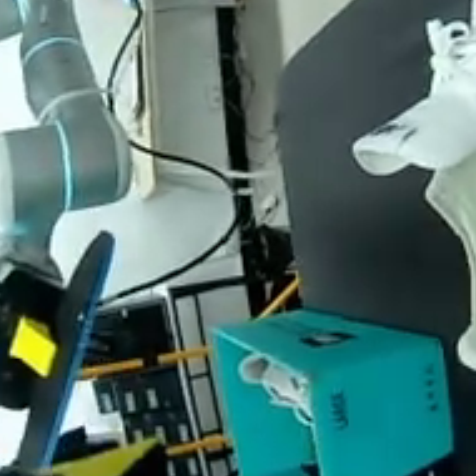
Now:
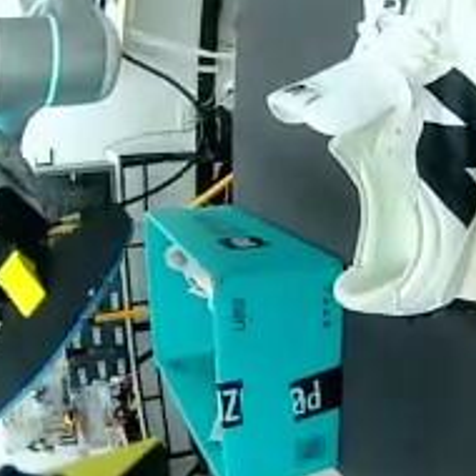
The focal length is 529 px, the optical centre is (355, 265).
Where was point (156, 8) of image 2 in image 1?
[181, 136]
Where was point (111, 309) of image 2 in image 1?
[181, 441]
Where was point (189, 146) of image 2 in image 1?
[236, 271]
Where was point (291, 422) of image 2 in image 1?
out of view
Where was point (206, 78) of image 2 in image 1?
[243, 201]
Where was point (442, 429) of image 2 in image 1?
out of view
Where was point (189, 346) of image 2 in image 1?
[278, 463]
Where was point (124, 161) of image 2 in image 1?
[174, 293]
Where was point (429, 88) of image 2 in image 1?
out of view
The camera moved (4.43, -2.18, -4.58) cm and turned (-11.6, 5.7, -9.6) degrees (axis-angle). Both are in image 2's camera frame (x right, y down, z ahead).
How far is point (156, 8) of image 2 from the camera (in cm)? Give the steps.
In image 1: (181, 136)
Lens distortion: too large to triangulate
Estimated depth ≈ 290.8 cm
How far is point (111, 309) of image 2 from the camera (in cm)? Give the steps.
In image 1: (181, 441)
Lens distortion: too large to triangulate
Estimated depth ≈ 272.0 cm
